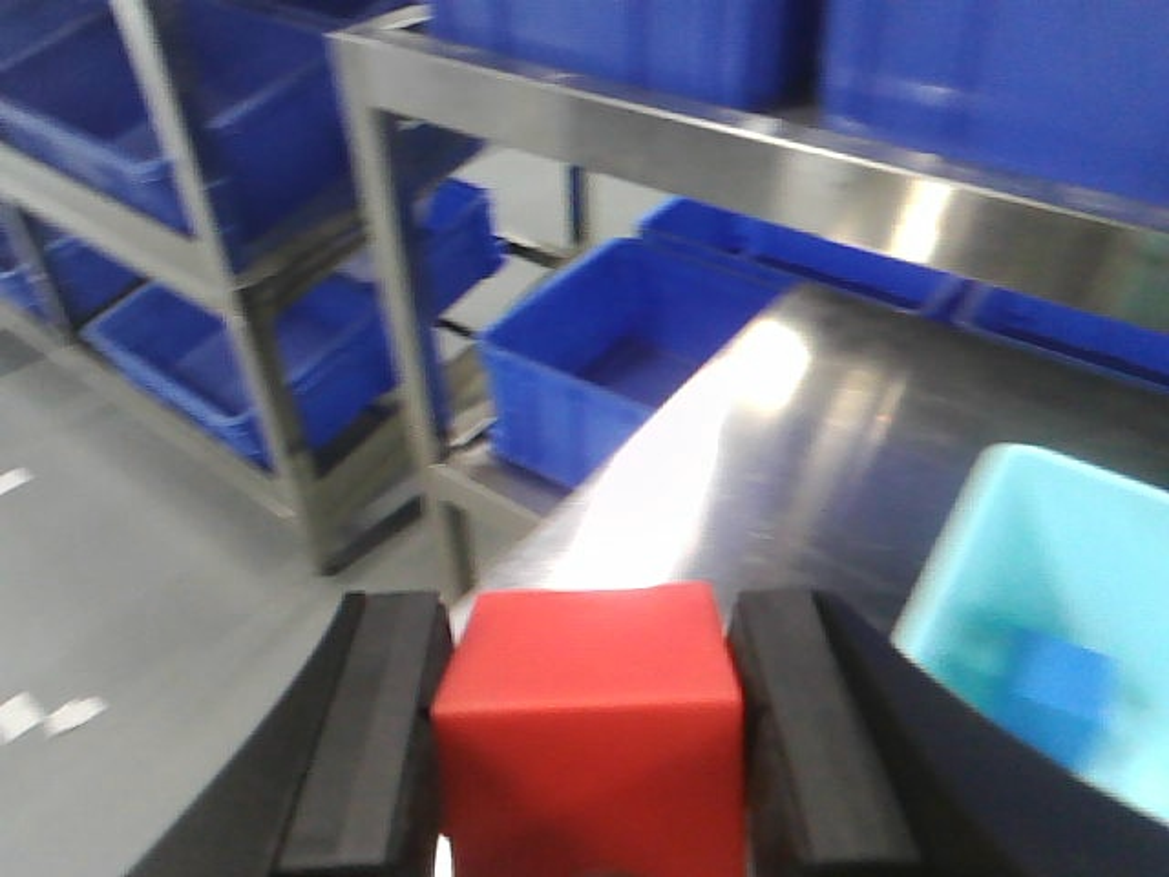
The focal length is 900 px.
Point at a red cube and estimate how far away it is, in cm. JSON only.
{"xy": [590, 704], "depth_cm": 9.4}
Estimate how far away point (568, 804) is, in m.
0.098
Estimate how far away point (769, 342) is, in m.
0.606
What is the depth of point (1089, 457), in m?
0.510
